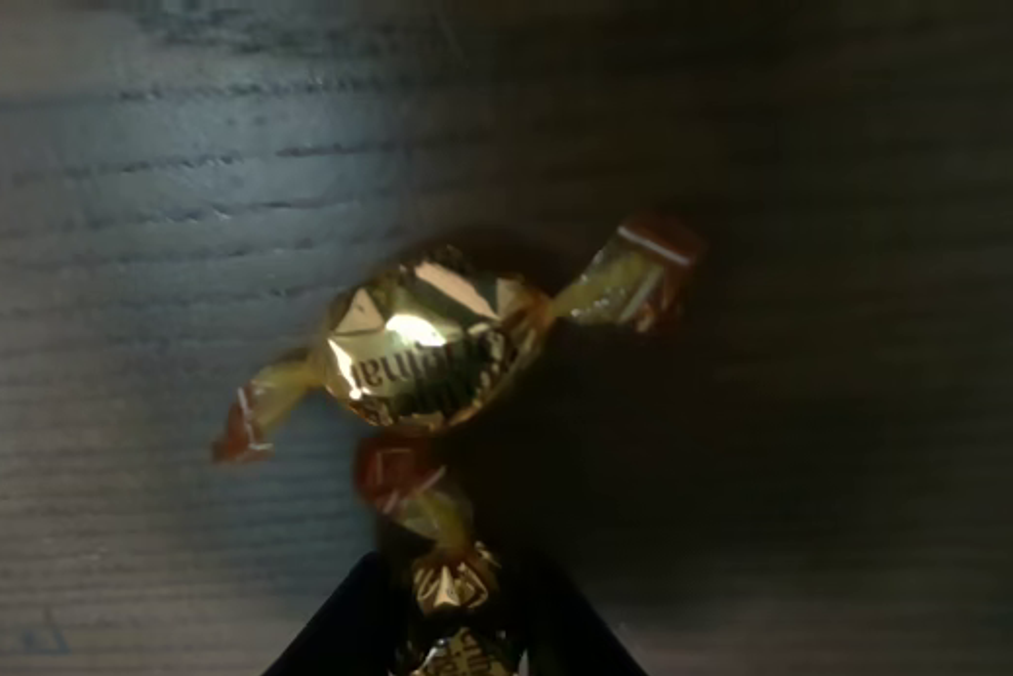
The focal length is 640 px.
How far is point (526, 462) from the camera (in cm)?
9.3
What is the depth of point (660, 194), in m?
0.08
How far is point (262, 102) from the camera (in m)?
0.07
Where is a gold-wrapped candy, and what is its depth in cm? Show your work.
Location: (432, 335)
Edge pixels: (413, 258), (485, 404)
Size in pixels = √((485 - 413)² + (404 - 258)²) = 163 px
Actual size ≈ 1.9 cm
Depth = focal length × actual size / size in pixels = 640 × 1.9 / 163 = 7.5 cm
